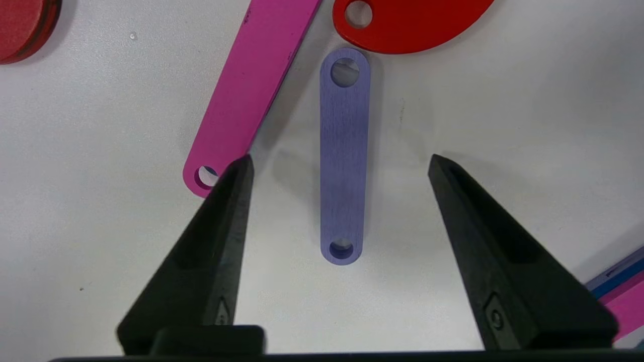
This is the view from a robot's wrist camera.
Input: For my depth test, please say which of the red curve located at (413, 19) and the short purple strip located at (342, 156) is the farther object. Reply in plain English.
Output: The short purple strip is the more distant one.
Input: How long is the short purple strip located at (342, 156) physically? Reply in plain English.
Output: Maybe 89 mm.
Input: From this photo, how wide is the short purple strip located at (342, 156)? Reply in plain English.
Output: It's about 18 mm across.
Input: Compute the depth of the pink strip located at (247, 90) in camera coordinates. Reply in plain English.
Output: The camera is 117 mm from the pink strip located at (247, 90).
